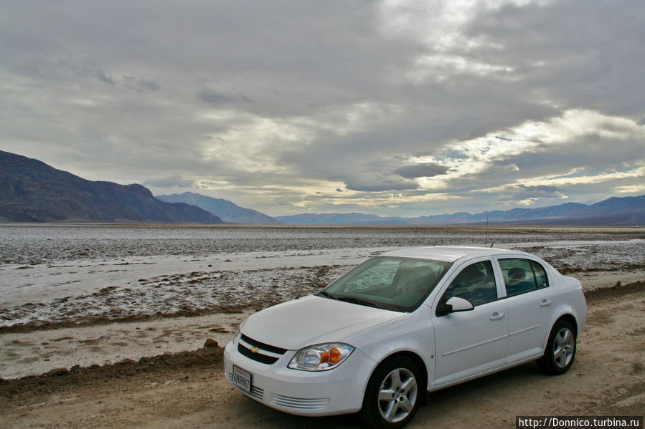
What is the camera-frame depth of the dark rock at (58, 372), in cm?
562.1
